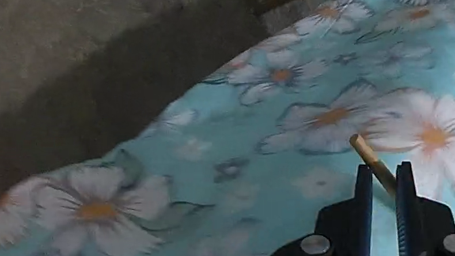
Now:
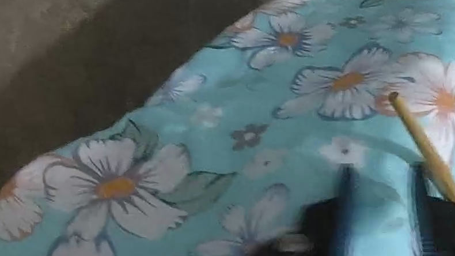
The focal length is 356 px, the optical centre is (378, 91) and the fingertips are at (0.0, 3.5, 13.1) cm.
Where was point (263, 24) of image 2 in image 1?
[259, 61]
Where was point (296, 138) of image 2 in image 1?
[275, 172]
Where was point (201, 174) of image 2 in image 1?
[182, 204]
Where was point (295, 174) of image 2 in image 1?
[270, 206]
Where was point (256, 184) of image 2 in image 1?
[231, 216]
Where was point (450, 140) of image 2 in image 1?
[435, 177]
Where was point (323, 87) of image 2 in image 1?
[308, 123]
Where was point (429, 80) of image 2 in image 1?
[416, 115]
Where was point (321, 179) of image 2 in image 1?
[294, 210]
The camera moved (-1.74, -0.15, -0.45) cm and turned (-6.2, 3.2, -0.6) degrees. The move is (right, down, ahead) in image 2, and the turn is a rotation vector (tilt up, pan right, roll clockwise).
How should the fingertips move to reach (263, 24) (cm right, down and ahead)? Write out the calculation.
In image 1: (259, 61)
Lens distortion: small
Without the rotation = (259, 61) rotated by (6.2, -3.2, 0.6) degrees = (235, 19)
Disparity in x = 235 - 263 = -28 px
Pixels from centre = 235 - 378 = -143 px
Depth = (focal length · move right - pixels from centre · move ahead) / disparity = (356 · (-1.74) - (-143) · (-0.45)) / (-28) = (-619.44 - 64.35) / (-28) = -683.79 / (-28) = 24.4 cm
Right of the camera ≈ -8.3 cm
Down from the camera ≈ -4.9 cm
From the fingertips = (right, down, depth) - fingertips = (-8.3, -4.9, 24.4) - (0.0, 3.5, 13.1) = (-8.3, -8.4, 11.3) cm
Between the fingers? no
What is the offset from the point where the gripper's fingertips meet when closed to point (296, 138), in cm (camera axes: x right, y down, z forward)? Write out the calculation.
In image 1: (275, 172)
Lens distortion: too large to triangulate
Depth by eye ≈ 14.6 cm
Right of the camera = (x - centre x) · depth / focal length = (296 - 378) · 14.6 / 356 = -3.4 cm
Down from the camera = (y - centre y) · depth / focal length = (138 - 91) · 14.6 / 356 = 1.9 cm
From the fingertips = (right, down, depth) - fingertips = (-3.4, 1.9, 14.6) - (0.0, 3.5, 13.1) = (-3.4, -1.6, 1.5) cm
Between the fingers? no
